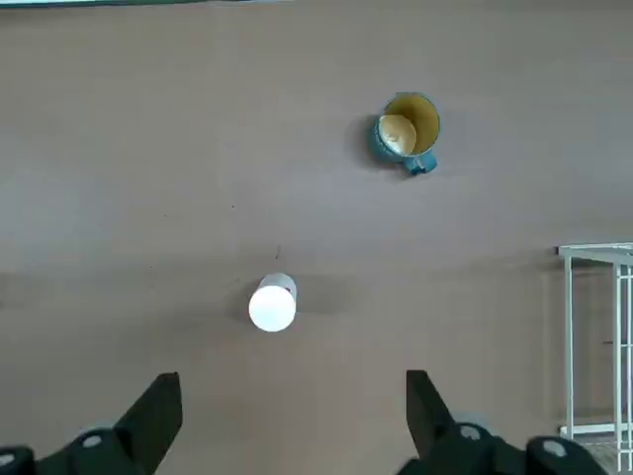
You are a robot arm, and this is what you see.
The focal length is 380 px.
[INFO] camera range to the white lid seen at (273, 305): 472 millimetres
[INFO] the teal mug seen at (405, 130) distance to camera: 563 millimetres
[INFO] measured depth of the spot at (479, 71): 570 millimetres
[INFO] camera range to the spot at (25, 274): 566 millimetres
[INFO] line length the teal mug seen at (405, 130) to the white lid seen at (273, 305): 317 millimetres
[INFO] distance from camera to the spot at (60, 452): 95 millimetres
